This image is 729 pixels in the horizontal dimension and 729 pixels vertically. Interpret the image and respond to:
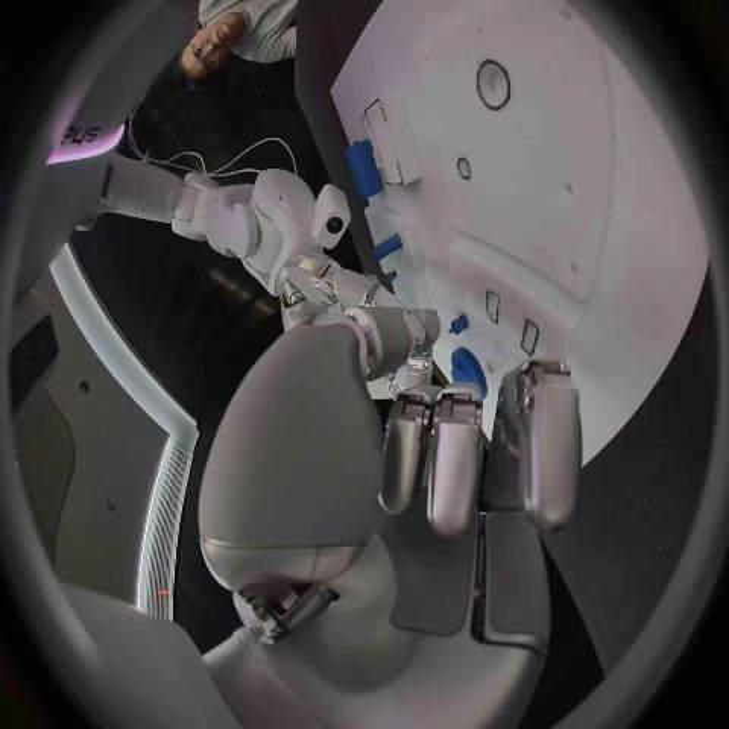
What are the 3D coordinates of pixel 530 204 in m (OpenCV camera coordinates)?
(0.083, -0.066, 0.073)

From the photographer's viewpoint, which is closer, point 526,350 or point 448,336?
point 526,350

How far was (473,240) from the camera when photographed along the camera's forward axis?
141 mm

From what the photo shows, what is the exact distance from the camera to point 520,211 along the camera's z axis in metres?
0.082

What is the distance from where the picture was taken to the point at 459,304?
0.191 metres

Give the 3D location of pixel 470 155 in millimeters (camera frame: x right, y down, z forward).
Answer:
(62, -103, 93)

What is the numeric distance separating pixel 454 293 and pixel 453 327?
3.2 cm

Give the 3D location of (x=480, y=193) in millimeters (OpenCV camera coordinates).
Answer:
(71, -87, 102)

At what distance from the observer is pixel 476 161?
91 mm

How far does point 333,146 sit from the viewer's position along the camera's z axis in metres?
0.331

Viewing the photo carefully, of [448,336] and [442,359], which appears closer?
[448,336]

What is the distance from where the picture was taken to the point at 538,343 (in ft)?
0.358

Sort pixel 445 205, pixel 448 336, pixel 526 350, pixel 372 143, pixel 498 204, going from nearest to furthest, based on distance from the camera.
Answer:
pixel 498 204, pixel 526 350, pixel 445 205, pixel 372 143, pixel 448 336

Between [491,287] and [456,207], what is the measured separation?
0.055 m

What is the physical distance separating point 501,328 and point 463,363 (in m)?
0.084

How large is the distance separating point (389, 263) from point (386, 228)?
58 mm

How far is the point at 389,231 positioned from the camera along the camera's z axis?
26.0cm

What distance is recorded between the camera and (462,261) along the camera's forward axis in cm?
15.7

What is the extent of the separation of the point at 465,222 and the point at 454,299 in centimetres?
7.5

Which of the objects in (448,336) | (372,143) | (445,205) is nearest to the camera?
(445,205)

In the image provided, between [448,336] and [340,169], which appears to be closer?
[448,336]

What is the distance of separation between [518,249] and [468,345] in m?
0.134

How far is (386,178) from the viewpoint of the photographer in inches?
7.01
